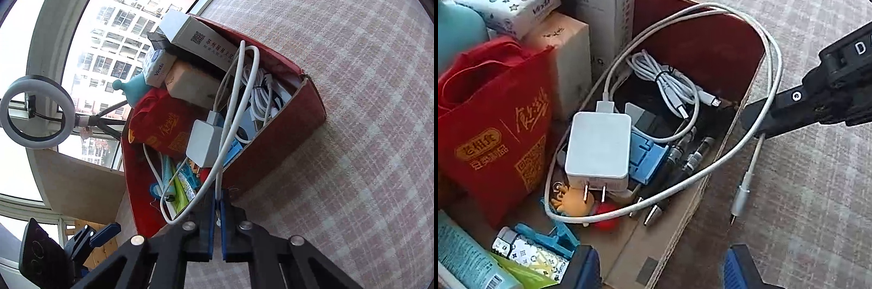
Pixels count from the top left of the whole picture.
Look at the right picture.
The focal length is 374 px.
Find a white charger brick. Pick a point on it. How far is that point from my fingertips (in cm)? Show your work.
Where the fingertips would meet: pixel (661, 252), depth ~ 13.1 cm
White charger brick: pixel (597, 146), depth ~ 26.0 cm
Ahead = object depth - fingertip depth = 26.0 - 13.1 = 12.9 cm
Right of the fingertips ~ -4.5 cm
Down from the fingertips ~ -4.1 cm
Distance = sqrt(ahead**2 + right**2 + down**2) = sqrt(12.9**2 + (-4.5)**2 + (-4.1)**2) = 14.3 cm
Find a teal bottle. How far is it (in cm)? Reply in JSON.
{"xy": [443, 36], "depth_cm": 20.3}
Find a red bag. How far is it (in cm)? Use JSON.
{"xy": [498, 122], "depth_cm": 21.9}
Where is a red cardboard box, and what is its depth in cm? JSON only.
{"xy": [717, 49], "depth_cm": 31.0}
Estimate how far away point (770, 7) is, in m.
0.463
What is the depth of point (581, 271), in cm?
9.9
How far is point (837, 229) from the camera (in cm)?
28.6
